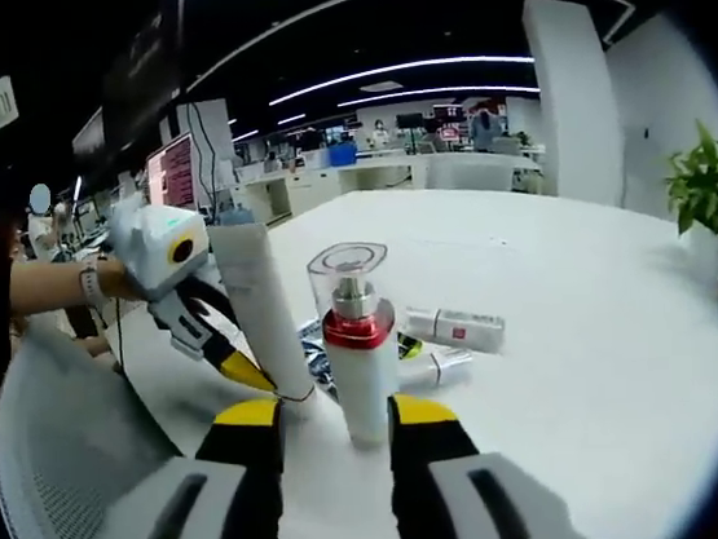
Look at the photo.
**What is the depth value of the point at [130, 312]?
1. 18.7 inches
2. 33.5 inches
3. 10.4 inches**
1. 18.7 inches

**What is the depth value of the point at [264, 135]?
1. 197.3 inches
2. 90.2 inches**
1. 197.3 inches

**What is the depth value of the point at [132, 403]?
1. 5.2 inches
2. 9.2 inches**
2. 9.2 inches

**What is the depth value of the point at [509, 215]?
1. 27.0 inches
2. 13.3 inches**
1. 27.0 inches

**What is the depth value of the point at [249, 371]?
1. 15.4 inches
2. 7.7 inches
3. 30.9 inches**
2. 7.7 inches

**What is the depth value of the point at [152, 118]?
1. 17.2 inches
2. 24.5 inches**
1. 17.2 inches

